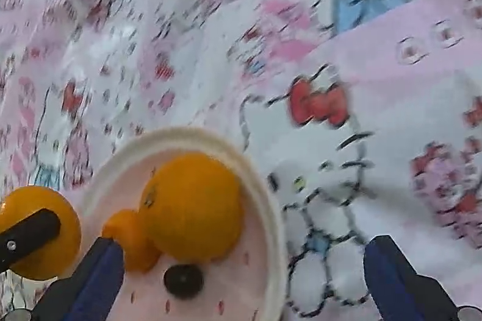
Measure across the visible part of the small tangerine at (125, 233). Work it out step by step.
Physical size ≈ 4.5 cm
Edge pixels: (112, 214), (151, 268)
Size in pixels = √((151 - 112)² + (268 - 214)²) = 67 px
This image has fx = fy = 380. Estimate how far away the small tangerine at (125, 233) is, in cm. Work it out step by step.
Depth = focal length · physical size / size in pixels = 380 · 4.5 / 67 = 25.5 cm
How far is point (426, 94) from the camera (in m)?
0.167
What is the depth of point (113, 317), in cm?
25.3
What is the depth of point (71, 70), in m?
0.385
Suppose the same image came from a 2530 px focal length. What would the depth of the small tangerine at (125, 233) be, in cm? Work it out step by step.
Depth = focal length · physical size / size in pixels = 2530 · 4.5 / 67 = 169.9 cm
